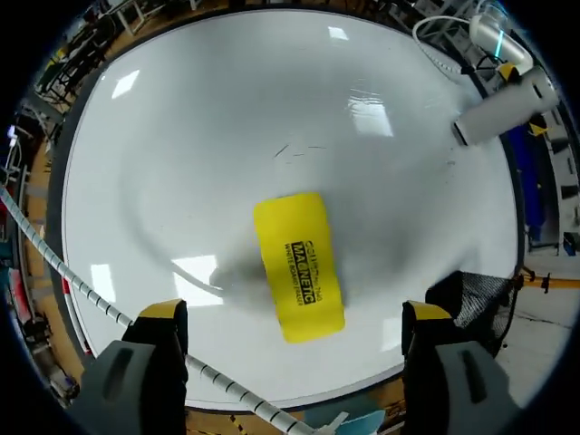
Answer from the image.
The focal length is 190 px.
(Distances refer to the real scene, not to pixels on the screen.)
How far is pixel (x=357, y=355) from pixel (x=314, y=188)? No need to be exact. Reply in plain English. Looks like 17 cm.
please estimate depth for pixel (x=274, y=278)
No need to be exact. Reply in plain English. Depth: 12 cm.
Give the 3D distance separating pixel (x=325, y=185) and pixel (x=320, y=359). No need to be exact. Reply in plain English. About 17 cm.
